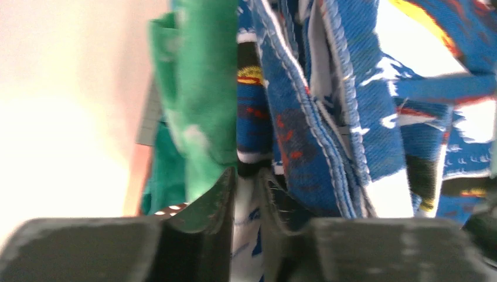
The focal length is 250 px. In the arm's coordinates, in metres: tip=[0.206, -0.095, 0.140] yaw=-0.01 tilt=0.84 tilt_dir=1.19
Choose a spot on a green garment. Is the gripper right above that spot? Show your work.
Green garment: at (202, 88)
Spot straight below the gripper: (247, 171)
Error right in the image ≈ -0.024 m
Error up in the image ≈ 0.048 m
Image right, in the arm's axes = (cos(yaw), sin(yaw)) = (cos(-0.01), sin(-0.01)) = (1.000, -0.010)
Image up, in the arm's axes = (-sin(yaw), cos(yaw)) = (0.010, 1.000)
Move = error right × image right + error up × image up = -0.024 × (1.000, -0.010) + 0.048 × (0.010, 1.000) = (-0.024, 0.048) m
New position = tip + move = (0.206, -0.095) + (-0.024, 0.048) = (0.182, -0.047) m
Length of the move = √((-0.024)² + 0.048²) = 0.054 m
Lined up (within 0.02 m)? 0.054 ≥ 0.02, so no
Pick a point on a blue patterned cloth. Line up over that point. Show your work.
Blue patterned cloth: at (305, 135)
Spot straight below the gripper: (247, 171)
Error right in the image ≈ 0.003 m
Error up in the image ≈ 0.026 m
Image right, in the arm's axes = (cos(yaw), sin(yaw)) = (cos(-0.01), sin(-0.01)) = (1.000, -0.010)
Image up, in the arm's axes = (-sin(yaw), cos(yaw)) = (0.010, 1.000)
Move = error right × image right + error up × image up = 0.003 × (1.000, -0.010) + 0.026 × (0.010, 1.000) = (0.003, 0.026) m
New position = tip + move = (0.206, -0.095) + (0.003, 0.026) = (0.209, -0.069) m
Length of the move = √(0.003² + 0.026²) = 0.026 m
Lined up before moving (within 0.02 m)? 0.026 ≥ 0.02, so no
